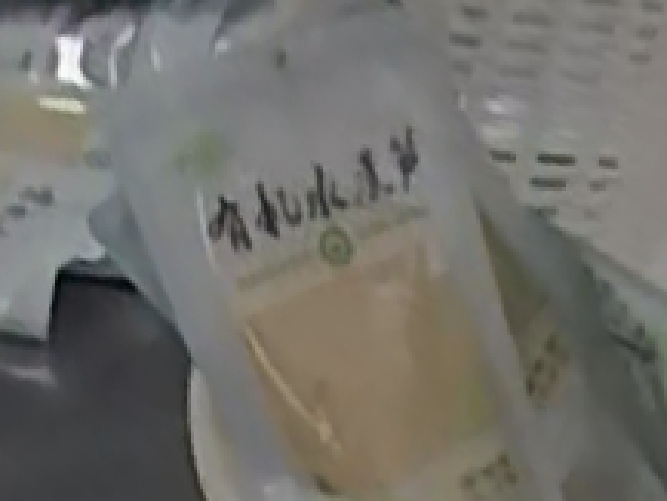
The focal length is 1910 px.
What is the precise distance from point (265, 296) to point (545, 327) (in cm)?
17.3

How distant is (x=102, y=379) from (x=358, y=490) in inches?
12.58

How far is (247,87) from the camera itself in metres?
0.83

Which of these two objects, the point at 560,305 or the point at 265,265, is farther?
the point at 560,305

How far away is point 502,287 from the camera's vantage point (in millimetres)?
937

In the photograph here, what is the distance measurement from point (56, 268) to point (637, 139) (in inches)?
15.46

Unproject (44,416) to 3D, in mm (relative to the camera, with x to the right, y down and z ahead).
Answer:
(-170, 98, 1124)

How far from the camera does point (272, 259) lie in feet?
2.73

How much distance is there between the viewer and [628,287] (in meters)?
0.87

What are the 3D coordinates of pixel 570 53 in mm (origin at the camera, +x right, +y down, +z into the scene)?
(110, -91, 890)

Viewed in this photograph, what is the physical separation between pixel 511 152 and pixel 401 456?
0.17 m

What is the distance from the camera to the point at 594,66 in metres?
0.91

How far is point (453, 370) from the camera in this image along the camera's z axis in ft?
2.89

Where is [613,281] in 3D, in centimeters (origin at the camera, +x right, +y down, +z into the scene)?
(13.0, 1.4, 88.7)

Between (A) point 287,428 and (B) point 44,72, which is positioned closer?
(A) point 287,428

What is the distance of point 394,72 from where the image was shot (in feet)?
2.85

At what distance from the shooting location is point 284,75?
0.85m

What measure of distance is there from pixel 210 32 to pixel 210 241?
44.4cm

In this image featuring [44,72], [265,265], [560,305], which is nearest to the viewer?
[265,265]

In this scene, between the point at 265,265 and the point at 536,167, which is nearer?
the point at 265,265

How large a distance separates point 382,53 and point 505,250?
0.13m

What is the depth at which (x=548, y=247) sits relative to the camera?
3.077 ft

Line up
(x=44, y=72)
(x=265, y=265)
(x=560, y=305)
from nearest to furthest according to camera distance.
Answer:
(x=265, y=265)
(x=560, y=305)
(x=44, y=72)
